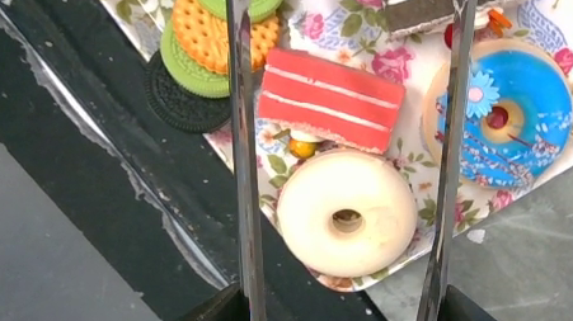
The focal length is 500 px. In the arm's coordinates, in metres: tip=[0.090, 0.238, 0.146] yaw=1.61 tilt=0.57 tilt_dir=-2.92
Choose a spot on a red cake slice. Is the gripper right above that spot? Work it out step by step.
Red cake slice: at (329, 100)
Spot straight below the gripper: (375, 208)
Offset right in the image ≈ -0.023 m
Offset up in the image ≈ 0.050 m
Image right, in the arm's axes = (cos(yaw), sin(yaw)) = (cos(1.61), sin(1.61)) = (-0.039, 0.999)
Image up, in the arm's axes = (-sin(yaw), cos(yaw)) = (-0.999, -0.039)
Move = offset right × image right + offset up × image up = -0.023 × (-0.039, 0.999) + 0.050 × (-0.999, -0.039) = (-0.049, -0.025) m
New position = tip + move = (0.090, 0.238) + (-0.049, -0.025) = (0.041, 0.213) m
Length of the move = √((-0.049)² + (-0.025)²) = 0.055 m
Lined up (within 0.02 m)? 0.055 ≥ 0.02, so no
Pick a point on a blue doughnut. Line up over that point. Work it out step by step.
Blue doughnut: at (530, 83)
Spot straight below the gripper: (375, 208)
Offset right in the image ≈ 0.067 m
Offset up in the image ≈ 0.058 m
Image right, in the arm's axes = (cos(yaw), sin(yaw)) = (cos(1.61), sin(1.61)) = (-0.039, 0.999)
Image up, in the arm's axes = (-sin(yaw), cos(yaw)) = (-0.999, -0.039)
Move = offset right × image right + offset up × image up = 0.067 × (-0.039, 0.999) + 0.058 × (-0.999, -0.039) = (-0.061, 0.065) m
New position = tip + move = (0.090, 0.238) + (-0.061, 0.065) = (0.029, 0.303) m
Length of the move = √((-0.061)² + 0.065²) = 0.089 m
Already lined up (within 0.02 m)? 0.089 ≥ 0.02, so no
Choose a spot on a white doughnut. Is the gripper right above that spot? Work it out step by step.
White doughnut: at (338, 241)
Spot straight below the gripper: (375, 208)
Offset right in the image ≈ -0.019 m
Offset up in the image ≈ -0.019 m
Image right, in the arm's axes = (cos(yaw), sin(yaw)) = (cos(1.61), sin(1.61)) = (-0.039, 0.999)
Image up, in the arm's axes = (-sin(yaw), cos(yaw)) = (-0.999, -0.039)
Move = offset right × image right + offset up × image up = -0.019 × (-0.039, 0.999) + (-0.019) × (-0.999, -0.039) = (0.020, -0.018) m
New position = tip + move = (0.090, 0.238) + (0.020, -0.018) = (0.110, 0.220) m
Length of the move = √(0.020² + (-0.018)²) = 0.027 m
Lined up (within 0.02 m)? 0.027 ≥ 0.02, so no
